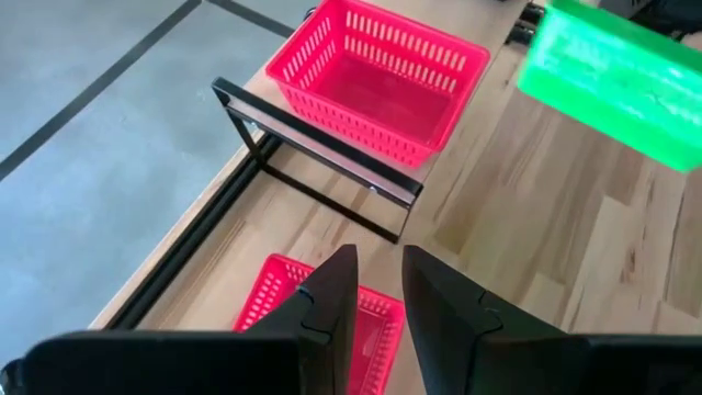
How far ahead of the fingertips, along the approach axis, is the red basket near 376,76? Reply in plain English. 0.279 meters forward.
Is moving up or moving down in the wrist cam view what aims the gripper at the red basket near 376,76? Reply in plain English. Up, in the image.
